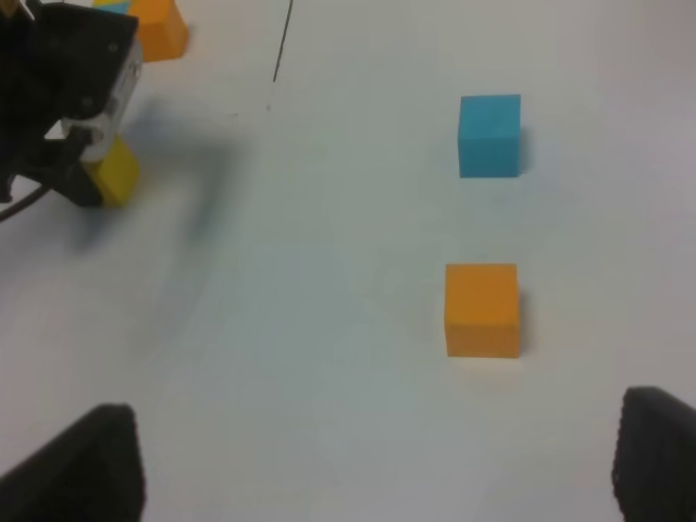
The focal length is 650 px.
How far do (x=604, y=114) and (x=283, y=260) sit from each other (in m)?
0.258

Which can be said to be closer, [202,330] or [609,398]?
[609,398]

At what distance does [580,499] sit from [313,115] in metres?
0.347

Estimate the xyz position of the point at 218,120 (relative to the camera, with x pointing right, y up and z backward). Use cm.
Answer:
(-10.7, 12.2, -55.3)

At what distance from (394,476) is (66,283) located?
0.896 ft

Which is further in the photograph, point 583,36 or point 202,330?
point 583,36

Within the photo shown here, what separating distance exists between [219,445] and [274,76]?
335mm

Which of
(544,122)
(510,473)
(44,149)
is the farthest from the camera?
(544,122)

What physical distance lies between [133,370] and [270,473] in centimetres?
11.8

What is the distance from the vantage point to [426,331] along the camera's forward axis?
399 millimetres

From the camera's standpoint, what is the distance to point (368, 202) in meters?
0.470

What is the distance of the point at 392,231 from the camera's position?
17.75 inches

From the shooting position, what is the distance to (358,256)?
44.3 cm

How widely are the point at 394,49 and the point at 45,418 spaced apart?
39.8 centimetres

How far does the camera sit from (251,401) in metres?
0.390

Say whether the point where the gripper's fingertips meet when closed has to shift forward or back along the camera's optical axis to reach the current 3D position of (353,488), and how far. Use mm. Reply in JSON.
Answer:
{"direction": "forward", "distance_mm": 230}

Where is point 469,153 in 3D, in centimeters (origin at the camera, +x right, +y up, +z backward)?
(8.4, 7.6, -44.8)

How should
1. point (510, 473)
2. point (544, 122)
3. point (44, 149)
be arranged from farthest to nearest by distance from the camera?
1. point (544, 122)
2. point (44, 149)
3. point (510, 473)

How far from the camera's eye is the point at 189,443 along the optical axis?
0.380m

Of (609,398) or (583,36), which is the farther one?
(583,36)

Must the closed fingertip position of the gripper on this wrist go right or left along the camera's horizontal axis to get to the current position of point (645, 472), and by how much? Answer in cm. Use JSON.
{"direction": "right", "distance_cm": 4.4}

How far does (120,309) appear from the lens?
44.8 cm

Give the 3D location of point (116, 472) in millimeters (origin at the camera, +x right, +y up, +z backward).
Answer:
(-37, -34, -108)

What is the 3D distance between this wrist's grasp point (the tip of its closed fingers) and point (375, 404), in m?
0.261

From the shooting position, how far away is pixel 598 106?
0.490 metres

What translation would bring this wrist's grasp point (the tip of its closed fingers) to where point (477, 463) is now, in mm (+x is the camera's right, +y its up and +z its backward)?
(65, -74, -227)

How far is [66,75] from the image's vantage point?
0.379m
